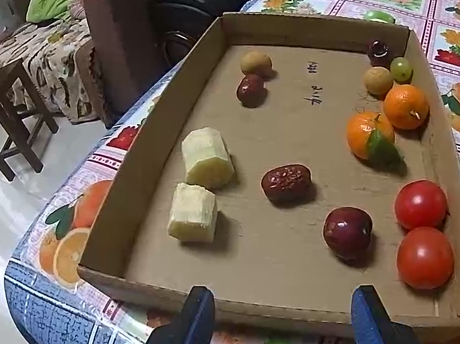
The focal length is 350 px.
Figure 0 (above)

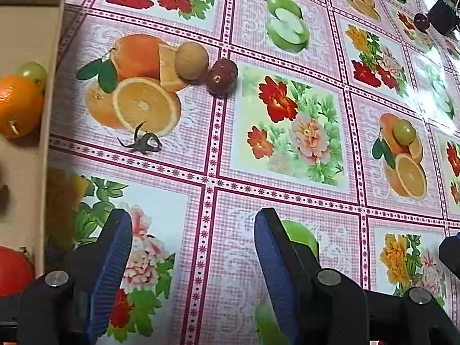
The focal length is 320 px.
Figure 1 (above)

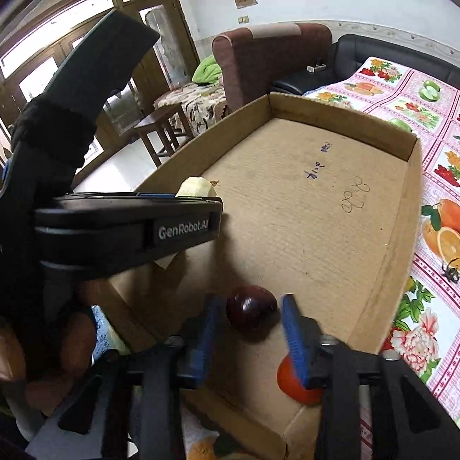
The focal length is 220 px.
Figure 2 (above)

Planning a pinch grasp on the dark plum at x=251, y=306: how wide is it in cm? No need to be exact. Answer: About 3 cm
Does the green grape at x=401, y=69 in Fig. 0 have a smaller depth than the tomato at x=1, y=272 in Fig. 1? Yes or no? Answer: No
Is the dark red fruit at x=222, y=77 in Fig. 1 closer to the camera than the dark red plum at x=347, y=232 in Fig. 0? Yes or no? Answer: No
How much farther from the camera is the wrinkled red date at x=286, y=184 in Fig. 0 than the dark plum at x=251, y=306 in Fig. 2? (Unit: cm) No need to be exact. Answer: 10 cm
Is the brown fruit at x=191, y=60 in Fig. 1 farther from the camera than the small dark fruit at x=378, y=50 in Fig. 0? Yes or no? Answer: No
